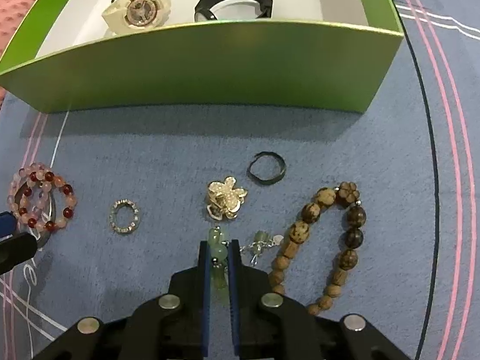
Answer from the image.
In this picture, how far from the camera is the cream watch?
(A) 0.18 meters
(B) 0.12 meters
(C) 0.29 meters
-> A
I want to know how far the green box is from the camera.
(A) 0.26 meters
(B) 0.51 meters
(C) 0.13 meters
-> C
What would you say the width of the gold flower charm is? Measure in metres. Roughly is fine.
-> 0.02 meters
